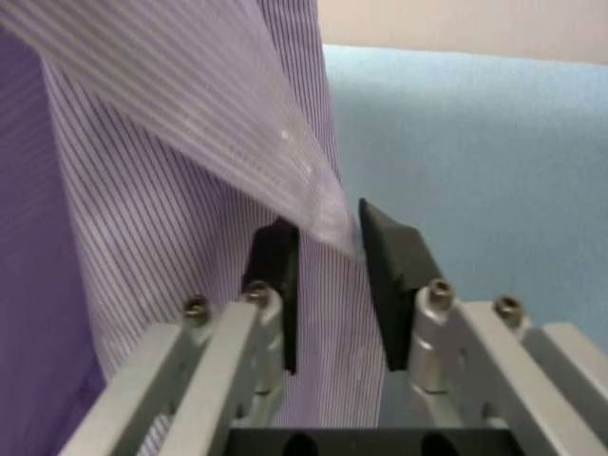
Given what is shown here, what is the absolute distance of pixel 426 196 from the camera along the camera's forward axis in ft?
1.516

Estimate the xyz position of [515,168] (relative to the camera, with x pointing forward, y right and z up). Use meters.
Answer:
(0.401, 0.281, 0.060)

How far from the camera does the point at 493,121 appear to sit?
0.404 meters

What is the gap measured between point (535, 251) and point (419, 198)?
0.159m

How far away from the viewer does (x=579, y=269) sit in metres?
0.397

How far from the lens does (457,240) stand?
1.510ft

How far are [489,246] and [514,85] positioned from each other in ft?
0.537

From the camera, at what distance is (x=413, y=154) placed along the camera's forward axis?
0.455m

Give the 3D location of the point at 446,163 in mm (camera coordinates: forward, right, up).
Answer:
(438, 208, 70)

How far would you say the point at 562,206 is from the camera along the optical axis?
38.7cm

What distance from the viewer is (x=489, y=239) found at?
438 mm

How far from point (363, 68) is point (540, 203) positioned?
27.7 centimetres

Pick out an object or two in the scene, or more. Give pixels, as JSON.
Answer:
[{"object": "shirt", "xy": [142, 190]}]

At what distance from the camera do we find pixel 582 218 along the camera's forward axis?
1.248 ft

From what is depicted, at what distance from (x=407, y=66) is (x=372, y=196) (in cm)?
15.1
